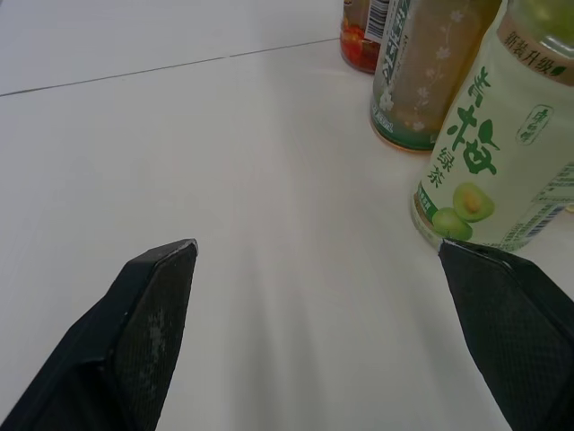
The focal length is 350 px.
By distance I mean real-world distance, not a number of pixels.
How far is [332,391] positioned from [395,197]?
113 mm

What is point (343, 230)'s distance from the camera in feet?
0.66

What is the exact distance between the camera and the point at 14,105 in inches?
10.46

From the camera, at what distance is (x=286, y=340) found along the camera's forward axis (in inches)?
6.62

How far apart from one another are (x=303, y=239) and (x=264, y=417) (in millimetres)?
90

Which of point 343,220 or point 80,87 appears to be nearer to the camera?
point 343,220

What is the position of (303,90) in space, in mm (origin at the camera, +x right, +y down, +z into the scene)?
(12, -96, 266)

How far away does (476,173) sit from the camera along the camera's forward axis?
13.7 centimetres

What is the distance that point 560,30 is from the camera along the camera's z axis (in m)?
0.10

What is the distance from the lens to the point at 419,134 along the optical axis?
0.21 metres

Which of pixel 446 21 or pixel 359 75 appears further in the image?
pixel 359 75

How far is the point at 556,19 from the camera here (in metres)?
0.10

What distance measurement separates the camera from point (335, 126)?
244 millimetres

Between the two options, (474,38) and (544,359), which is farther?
(474,38)

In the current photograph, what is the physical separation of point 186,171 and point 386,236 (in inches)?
5.06

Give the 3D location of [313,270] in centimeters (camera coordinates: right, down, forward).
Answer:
(1.3, 2.9, 18.7)

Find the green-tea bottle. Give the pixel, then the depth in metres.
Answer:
(488,153), 0.129 metres

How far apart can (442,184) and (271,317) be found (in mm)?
102
